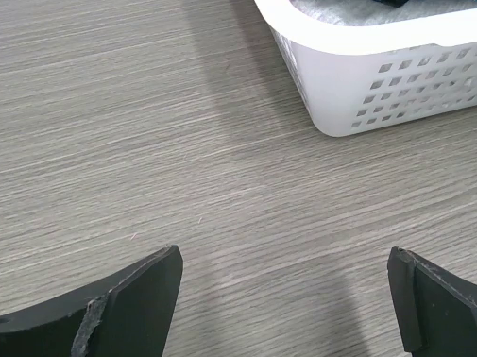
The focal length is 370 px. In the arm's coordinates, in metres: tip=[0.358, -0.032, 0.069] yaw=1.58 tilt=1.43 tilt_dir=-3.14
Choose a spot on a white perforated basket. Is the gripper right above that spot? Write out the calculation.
White perforated basket: pixel (441, 66)
Where the gripper would land: (286, 304)
Gap right in the picture ≈ 0.078 m
Gap up in the picture ≈ 0.097 m
Picture right, in the arm's axes = (cos(yaw), sin(yaw)) = (cos(1.58), sin(1.58)) = (-0.009, 1.000)
Picture up, in the arm's axes = (-sin(yaw), cos(yaw)) = (-1.000, -0.009)
Move = gap right · picture right + gap up · picture up = 0.078 · (-0.009, 1.000) + 0.097 · (-1.000, -0.009) = (-0.098, 0.077) m
Target = tip + move = (0.358, -0.032) + (-0.098, 0.077) = (0.260, 0.045) m
Distance to move = √((-0.098)² + 0.077²) = 0.125 m
Lined up (within 0.02 m)? 0.125 ≥ 0.02, so no
